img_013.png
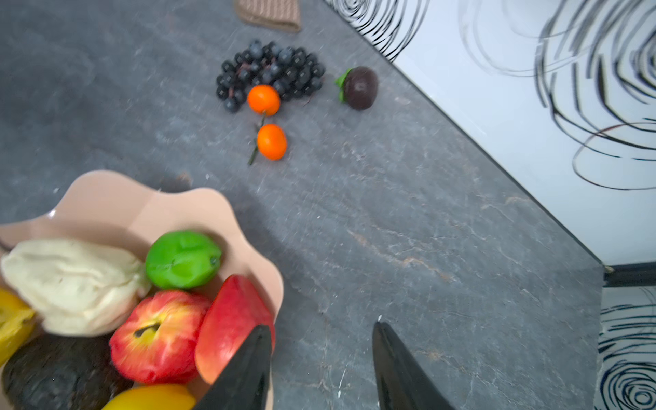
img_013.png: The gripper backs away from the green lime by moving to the right.
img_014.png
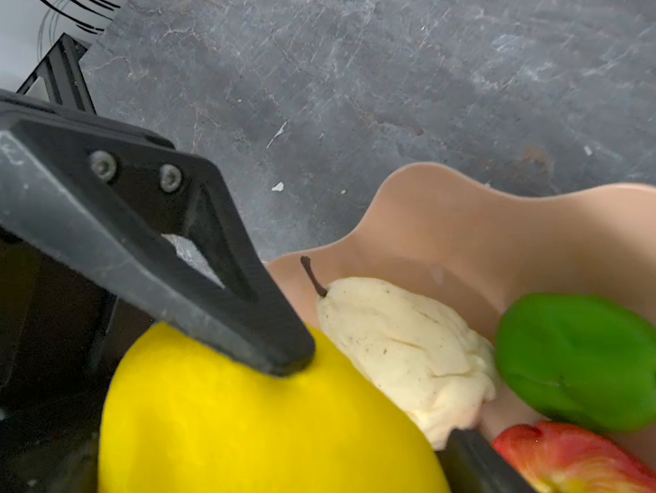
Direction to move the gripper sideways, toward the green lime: right.
